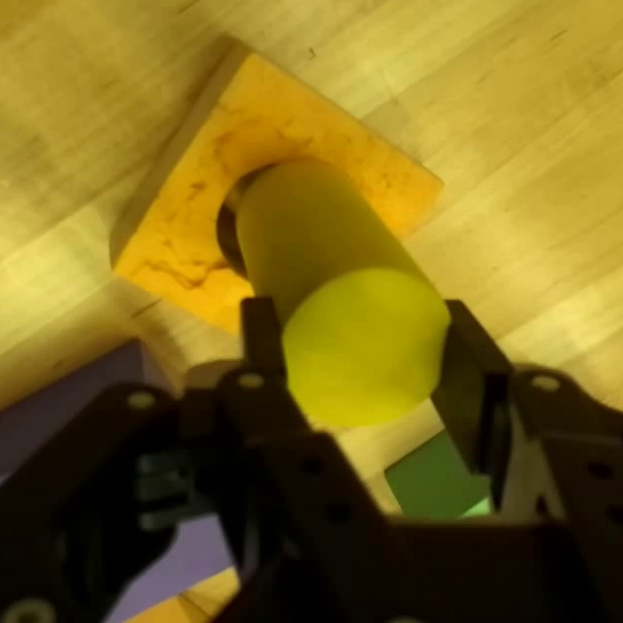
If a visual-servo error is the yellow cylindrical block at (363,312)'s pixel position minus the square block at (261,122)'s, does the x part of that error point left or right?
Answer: right
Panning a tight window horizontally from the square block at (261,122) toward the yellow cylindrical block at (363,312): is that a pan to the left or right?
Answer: right
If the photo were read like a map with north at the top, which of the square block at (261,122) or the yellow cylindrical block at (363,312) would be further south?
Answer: the yellow cylindrical block
